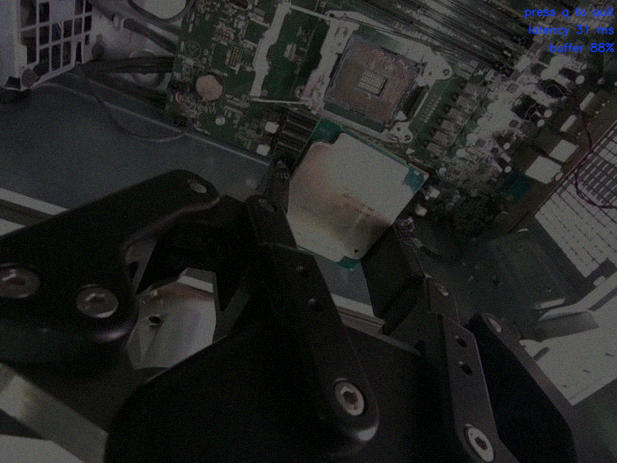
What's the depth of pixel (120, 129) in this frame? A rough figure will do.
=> It's about 0.28 m away.
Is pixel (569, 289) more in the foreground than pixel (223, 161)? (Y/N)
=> Y
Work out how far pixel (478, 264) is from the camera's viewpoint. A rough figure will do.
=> 0.31 m from the camera.
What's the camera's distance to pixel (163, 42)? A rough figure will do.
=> I'd say 0.29 m.
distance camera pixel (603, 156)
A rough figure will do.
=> Approximately 0.27 m.
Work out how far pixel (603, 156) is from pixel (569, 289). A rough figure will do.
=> Around 0.10 m.
